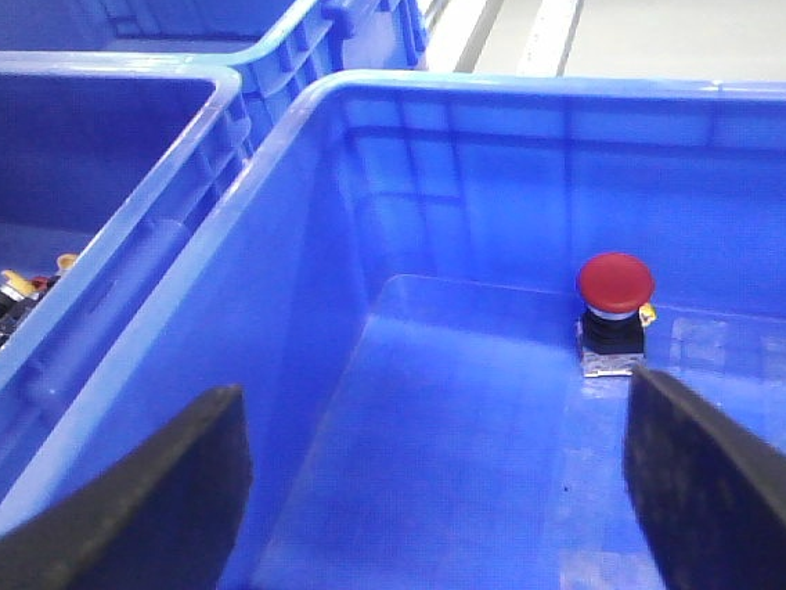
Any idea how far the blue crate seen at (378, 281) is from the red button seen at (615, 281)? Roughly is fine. Approx. 17 centimetres.
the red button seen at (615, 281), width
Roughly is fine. Approx. 4 centimetres.
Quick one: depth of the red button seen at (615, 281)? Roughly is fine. Approx. 35 centimetres.
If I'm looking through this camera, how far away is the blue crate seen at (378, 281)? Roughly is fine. Approx. 45 centimetres.
